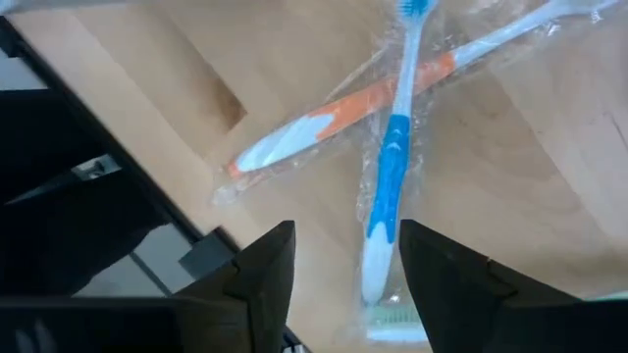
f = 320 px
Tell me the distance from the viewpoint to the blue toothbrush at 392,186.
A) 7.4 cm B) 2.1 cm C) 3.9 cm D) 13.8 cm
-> D
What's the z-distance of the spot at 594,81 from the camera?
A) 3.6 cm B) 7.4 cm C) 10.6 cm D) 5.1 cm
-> C
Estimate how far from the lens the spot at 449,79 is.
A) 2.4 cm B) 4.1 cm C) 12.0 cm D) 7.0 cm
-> C
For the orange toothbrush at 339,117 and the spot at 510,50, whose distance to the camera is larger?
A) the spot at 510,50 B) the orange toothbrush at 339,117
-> B
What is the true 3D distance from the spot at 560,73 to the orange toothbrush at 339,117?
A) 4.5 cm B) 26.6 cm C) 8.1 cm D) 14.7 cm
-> C
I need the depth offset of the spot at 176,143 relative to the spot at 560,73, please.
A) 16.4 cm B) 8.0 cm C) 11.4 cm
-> B
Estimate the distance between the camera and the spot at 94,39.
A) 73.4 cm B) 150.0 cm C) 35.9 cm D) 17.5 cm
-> D
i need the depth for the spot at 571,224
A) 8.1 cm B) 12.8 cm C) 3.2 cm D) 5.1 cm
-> B
